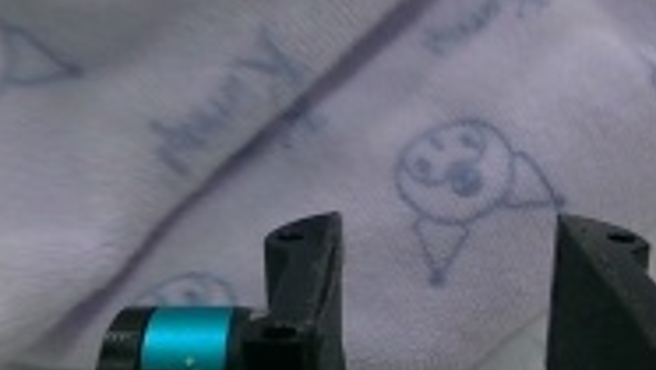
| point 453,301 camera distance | 13.7 centimeters |
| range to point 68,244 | 13.2 centimeters |
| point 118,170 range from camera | 14.1 centimeters |
